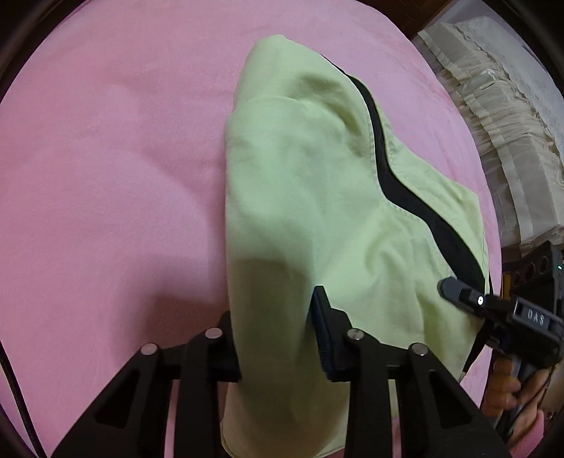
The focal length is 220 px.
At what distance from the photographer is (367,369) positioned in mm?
61

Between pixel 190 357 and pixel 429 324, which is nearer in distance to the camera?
pixel 190 357

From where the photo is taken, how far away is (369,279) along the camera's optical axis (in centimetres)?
17.8

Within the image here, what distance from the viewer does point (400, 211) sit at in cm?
21.6

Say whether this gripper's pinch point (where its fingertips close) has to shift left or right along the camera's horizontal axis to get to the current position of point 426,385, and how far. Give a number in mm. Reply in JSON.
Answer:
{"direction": "right", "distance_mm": 50}

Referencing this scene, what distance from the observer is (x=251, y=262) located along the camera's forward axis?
9.0 cm

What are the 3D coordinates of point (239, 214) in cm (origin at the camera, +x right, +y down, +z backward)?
(-1.8, -1.1, -9.3)

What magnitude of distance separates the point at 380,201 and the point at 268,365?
19.3 centimetres

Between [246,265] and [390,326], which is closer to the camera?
[246,265]

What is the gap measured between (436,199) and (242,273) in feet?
0.910

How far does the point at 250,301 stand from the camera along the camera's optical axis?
87 mm

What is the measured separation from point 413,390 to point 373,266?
13.9 centimetres

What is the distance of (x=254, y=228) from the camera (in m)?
0.092

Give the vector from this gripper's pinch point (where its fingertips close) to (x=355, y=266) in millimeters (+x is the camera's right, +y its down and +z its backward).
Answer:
(64, -13, -47)

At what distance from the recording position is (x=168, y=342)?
137 mm

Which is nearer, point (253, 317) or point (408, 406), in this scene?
point (408, 406)

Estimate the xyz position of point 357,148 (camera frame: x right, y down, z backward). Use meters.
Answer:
(0.079, -0.095, -0.203)

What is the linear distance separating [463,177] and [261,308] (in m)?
0.445

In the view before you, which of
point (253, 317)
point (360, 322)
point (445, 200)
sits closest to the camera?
point (253, 317)

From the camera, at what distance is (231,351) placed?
0.079 metres

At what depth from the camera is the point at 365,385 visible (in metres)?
0.054

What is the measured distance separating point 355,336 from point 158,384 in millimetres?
80

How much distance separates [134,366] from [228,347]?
41mm

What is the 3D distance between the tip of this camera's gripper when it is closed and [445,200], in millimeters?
275

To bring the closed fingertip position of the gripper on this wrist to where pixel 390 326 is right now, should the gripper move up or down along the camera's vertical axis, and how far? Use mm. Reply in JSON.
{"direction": "down", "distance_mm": 46}

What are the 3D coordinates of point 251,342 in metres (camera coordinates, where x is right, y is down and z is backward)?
(-0.013, 0.043, -0.084)

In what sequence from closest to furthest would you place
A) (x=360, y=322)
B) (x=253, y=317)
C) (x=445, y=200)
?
1. (x=253, y=317)
2. (x=360, y=322)
3. (x=445, y=200)
